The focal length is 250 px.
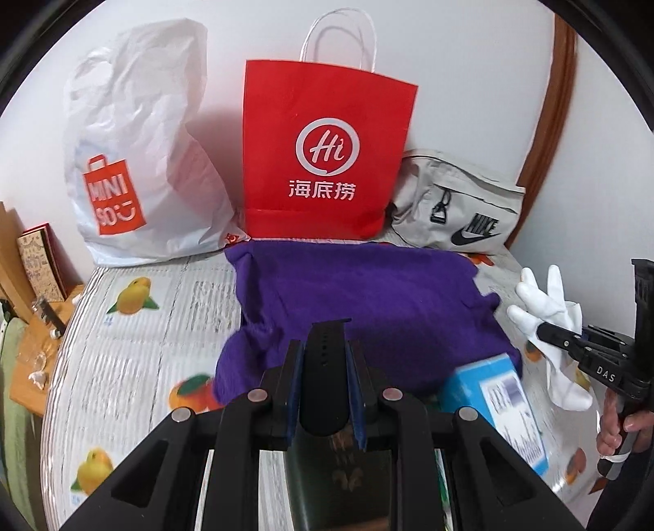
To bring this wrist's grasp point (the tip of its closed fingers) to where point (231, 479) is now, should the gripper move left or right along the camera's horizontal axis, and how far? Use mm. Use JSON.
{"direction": "left", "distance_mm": 20}

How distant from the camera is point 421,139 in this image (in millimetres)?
425

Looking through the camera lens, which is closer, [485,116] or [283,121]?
[283,121]

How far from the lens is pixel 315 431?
82 mm

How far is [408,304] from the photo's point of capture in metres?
0.33

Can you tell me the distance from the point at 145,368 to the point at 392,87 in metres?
0.45

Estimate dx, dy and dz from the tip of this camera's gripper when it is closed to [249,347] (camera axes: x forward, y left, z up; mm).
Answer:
(92, 68, -25)

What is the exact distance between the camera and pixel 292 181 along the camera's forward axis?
33.1 cm

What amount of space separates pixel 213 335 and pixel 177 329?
48 millimetres

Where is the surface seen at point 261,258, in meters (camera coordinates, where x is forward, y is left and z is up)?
(0.318, 0.080, 0.033)

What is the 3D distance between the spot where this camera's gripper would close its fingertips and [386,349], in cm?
16.9

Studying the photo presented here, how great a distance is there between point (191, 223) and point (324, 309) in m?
0.20

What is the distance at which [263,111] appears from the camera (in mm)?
252

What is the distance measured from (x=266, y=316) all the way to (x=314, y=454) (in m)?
0.17

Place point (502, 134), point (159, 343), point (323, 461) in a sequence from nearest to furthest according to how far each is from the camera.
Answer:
point (323, 461) → point (159, 343) → point (502, 134)

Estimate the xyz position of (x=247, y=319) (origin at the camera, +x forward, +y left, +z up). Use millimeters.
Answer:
(243, 75, -36)

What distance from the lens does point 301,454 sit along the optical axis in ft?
0.46

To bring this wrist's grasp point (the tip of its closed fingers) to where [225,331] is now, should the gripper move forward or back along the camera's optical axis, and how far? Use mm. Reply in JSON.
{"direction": "forward", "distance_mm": 135}

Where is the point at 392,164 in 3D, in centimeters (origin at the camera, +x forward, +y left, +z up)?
(33.0, -10.2, 17.5)

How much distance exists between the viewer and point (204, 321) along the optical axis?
0.27m

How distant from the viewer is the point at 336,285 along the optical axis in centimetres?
33.8

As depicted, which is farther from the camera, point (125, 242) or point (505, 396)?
point (125, 242)

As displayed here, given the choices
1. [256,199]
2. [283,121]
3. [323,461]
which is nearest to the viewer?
[323,461]

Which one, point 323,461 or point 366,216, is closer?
point 323,461

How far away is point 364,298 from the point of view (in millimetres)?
329

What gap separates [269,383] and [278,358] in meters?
0.17

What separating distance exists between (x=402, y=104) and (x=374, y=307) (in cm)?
28.2
